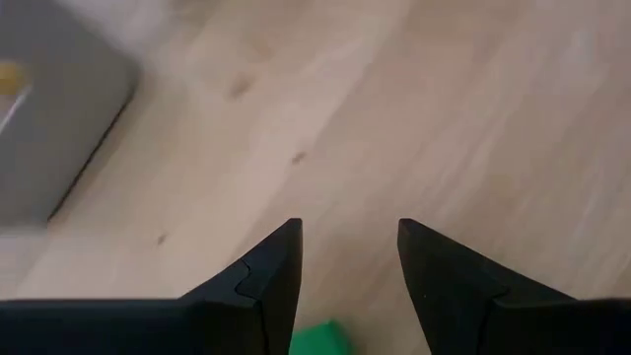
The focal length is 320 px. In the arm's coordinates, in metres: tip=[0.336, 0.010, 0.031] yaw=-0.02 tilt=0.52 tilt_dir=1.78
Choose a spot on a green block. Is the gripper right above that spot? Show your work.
Green block: pixel (318, 340)
Where the gripper would land: (351, 235)
Offset right in the picture ≈ -0.015 m
Offset up in the picture ≈ -0.046 m
Picture right, in the arm's axes = (cos(yaw), sin(yaw)) = (cos(-0.02), sin(-0.02)) = (1.000, -0.020)
Picture up, in the arm's axes = (-sin(yaw), cos(yaw)) = (0.020, 1.000)
Move = offset right × picture right + offset up × picture up = -0.015 × (1.000, -0.020) + (-0.046) × (0.020, 1.000) = (-0.016, -0.046) m
Target = tip + move = (0.336, 0.010) + (-0.016, -0.046) = (0.320, -0.036) m
Length of the move = √((-0.016)² + (-0.046)²) = 0.049 m
Lined up (within 0.02 m)? 0.049 ≥ 0.02, so no
